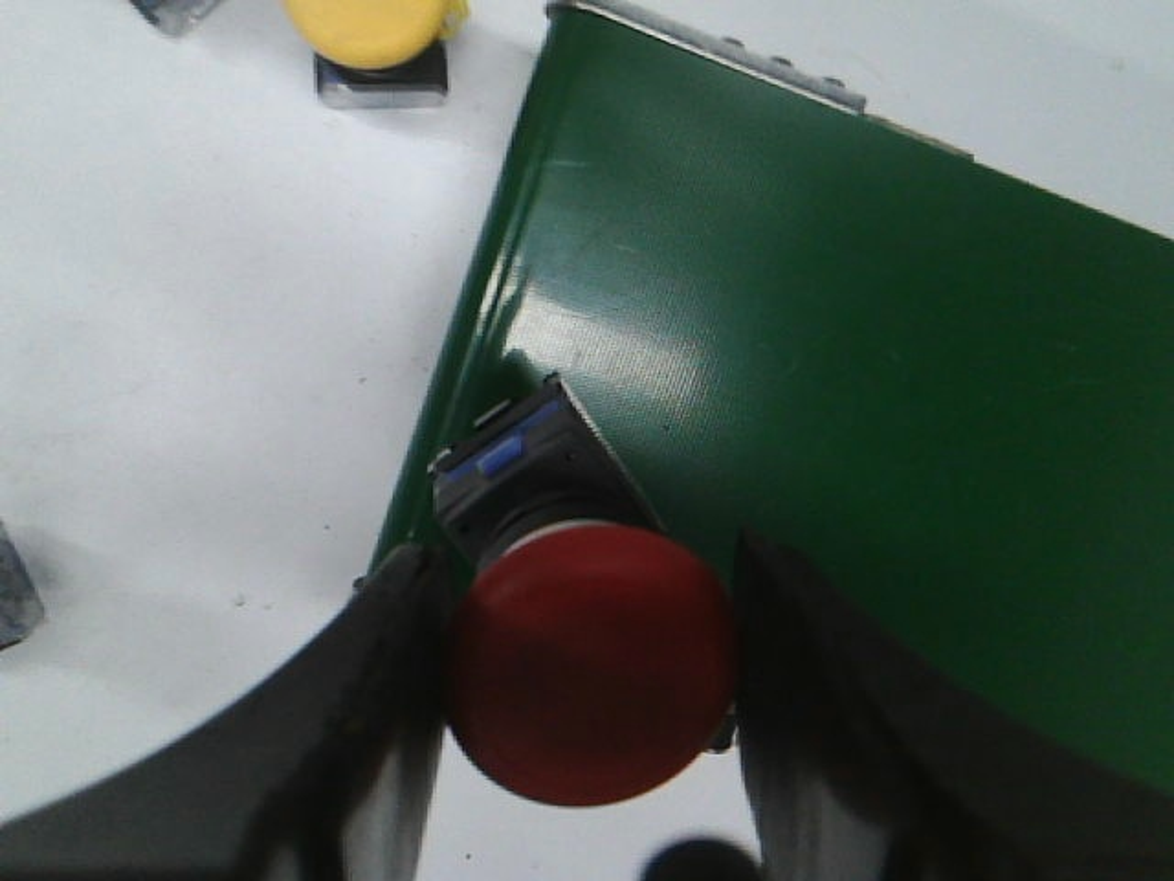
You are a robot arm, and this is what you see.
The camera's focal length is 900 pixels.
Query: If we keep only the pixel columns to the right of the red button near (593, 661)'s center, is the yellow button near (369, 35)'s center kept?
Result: no
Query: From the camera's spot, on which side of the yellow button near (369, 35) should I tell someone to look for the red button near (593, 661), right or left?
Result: right
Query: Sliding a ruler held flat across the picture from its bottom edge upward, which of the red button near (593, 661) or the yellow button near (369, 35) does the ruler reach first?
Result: the red button
